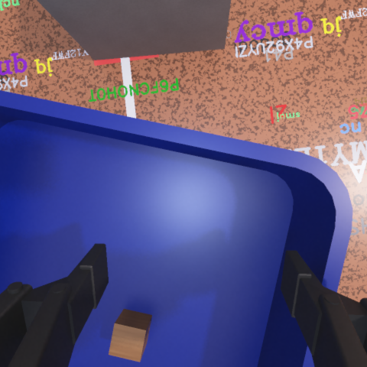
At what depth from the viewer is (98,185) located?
18.6cm

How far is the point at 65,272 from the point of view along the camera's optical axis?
18.9 cm

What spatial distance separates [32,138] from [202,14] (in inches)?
5.04

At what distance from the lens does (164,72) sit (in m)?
0.184

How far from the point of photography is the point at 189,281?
0.182m

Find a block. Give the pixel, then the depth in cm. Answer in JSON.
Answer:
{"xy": [130, 335], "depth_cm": 16.7}

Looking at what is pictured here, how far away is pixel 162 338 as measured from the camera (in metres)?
0.184

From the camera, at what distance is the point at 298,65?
0.177 meters

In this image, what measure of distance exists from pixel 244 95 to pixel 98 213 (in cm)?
11.8

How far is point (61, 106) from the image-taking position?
126 mm

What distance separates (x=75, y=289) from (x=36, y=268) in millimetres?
105

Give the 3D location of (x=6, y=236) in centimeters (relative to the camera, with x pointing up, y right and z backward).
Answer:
(-3.4, -11.5, -19.1)

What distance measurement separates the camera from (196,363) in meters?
0.183

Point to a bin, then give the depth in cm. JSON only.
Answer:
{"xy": [149, 219], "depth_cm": 18.3}

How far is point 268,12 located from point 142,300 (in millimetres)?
196

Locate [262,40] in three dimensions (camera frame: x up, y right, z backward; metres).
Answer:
(0.089, 0.048, -0.179)
